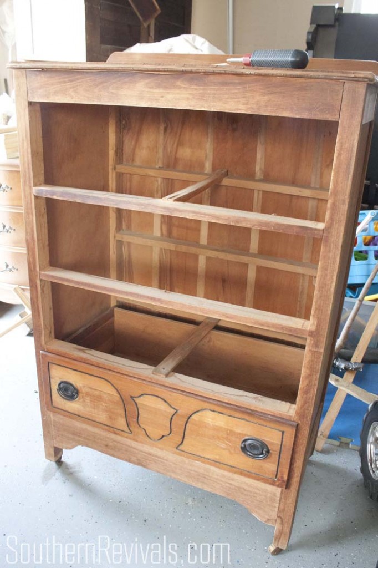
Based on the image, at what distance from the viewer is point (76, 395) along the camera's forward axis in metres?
1.67

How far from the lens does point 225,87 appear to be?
115 centimetres

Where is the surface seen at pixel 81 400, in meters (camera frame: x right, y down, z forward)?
(-0.38, 0.41, 1.67)

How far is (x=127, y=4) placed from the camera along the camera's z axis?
272cm

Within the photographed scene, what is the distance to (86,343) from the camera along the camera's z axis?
1934 mm

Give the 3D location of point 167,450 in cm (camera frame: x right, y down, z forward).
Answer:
(-7, 55, 158)

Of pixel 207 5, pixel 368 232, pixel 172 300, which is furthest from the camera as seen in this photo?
pixel 207 5

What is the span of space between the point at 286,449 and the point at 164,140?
118cm

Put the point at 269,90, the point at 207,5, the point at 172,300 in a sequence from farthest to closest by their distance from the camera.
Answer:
1. the point at 207,5
2. the point at 172,300
3. the point at 269,90

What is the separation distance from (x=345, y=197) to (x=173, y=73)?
52 cm

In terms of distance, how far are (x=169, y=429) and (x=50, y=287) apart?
2.04ft

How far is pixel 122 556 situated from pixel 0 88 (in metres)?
2.87

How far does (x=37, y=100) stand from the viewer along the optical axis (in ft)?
4.50

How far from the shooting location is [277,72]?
1.07 m

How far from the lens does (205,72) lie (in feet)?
3.75

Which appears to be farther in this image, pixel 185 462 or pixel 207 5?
pixel 207 5

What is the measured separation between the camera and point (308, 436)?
1431mm

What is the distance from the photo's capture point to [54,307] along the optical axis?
1.73 metres

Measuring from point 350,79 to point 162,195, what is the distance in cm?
98

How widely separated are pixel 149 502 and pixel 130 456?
0.63 feet

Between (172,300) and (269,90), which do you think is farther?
(172,300)

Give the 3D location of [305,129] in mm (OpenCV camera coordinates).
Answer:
(394, -524, 1616)
